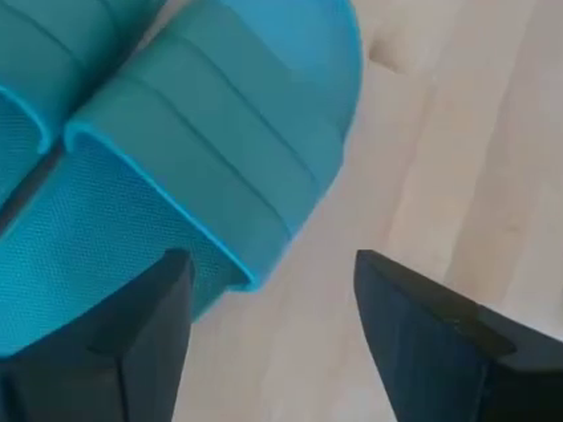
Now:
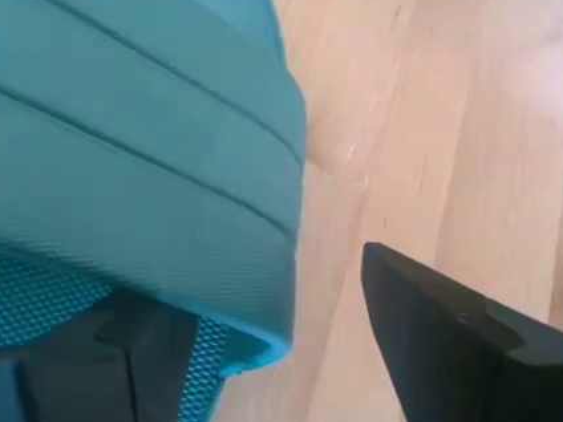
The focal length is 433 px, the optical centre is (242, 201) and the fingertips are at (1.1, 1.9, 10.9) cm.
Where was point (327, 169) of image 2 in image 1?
[401, 72]
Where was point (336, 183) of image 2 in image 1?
[408, 81]
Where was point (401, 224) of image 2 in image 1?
[463, 110]
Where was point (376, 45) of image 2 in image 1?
out of view
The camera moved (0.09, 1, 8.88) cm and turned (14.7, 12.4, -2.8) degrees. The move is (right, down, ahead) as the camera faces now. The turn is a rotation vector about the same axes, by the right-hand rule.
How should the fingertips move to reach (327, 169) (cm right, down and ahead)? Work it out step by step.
Match in image 1: (401, 72)
Lens distortion: small
Without the rotation = (401, 72) rotated by (-14.7, -12.4, 2.8) degrees = (300, 196)
Shift in x = 300 - 327 = -27 px
Pixels from centre = 300 - 242 = 58 px
Depth = (focal length * move right - pixels from centre * move ahead) / shift = (433 * 0.09 - 58 * 8.88) / (-27) = (38.97 - 515.04) / (-27) = -476.07 / (-27) = 17.6 cm
Right of the camera = (x - centre x) * depth / focal length = (327 - 242) * 17.6 / 433 = 3.5 cm
Down from the camera = (y - centre y) * depth / focal length = (169 - 201) * 17.6 / 433 = -1.3 cm
From the fingertips = (right, down, depth) - fingertips = (3.5, -1.3, 17.6) - (1.1, 1.9, 10.9) = (2.4, -3.2, 6.7) cm
Is that point where the fingertips would close? no
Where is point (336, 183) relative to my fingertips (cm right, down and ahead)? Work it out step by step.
Match in image 1: (408, 81)
Lens distortion: small
Without the rotation = (408, 81) rotated by (-14.7, -12.4, 2.8) degrees = (306, 204)
Shift in x = 306 - 336 = -30 px
Pixels from centre = 306 - 242 = 64 px
Depth = (focal length * move right - pixels from centre * move ahead) / shift = (433 * 0.09 - 64 * 8.88) / (-30) = (38.97 - 568.32) / (-30) = -529.35 / (-30) = 17.6 cm
Right of the camera = (x - centre x) * depth / focal length = (336 - 242) * 17.6 / 433 = 3.8 cm
Down from the camera = (y - centre y) * depth / focal length = (183 - 201) * 17.6 / 433 = -0.7 cm
From the fingertips = (right, down, depth) - fingertips = (3.8, -0.7, 17.6) - (1.1, 1.9, 10.9) = (2.7, -2.6, 6.7) cm
Is that point where the fingertips would close? no
